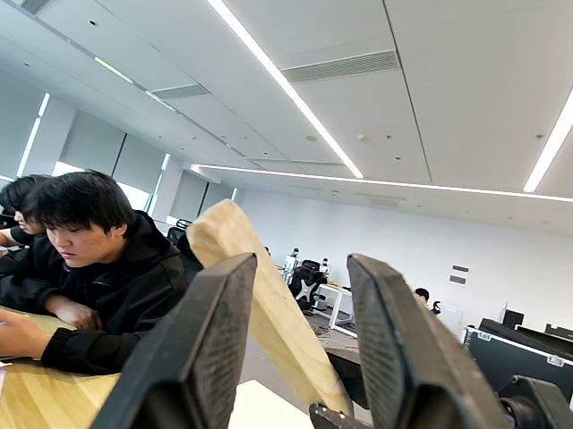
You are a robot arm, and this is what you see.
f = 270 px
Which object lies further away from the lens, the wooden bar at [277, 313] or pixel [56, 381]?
Pixel [56, 381]
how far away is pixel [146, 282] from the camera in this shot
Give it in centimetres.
77.0 centimetres
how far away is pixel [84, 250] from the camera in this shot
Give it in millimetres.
700 millimetres
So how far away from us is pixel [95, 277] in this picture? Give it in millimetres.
758 millimetres
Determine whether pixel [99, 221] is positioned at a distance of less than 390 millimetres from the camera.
No
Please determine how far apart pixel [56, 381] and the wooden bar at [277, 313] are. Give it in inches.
26.0 inches
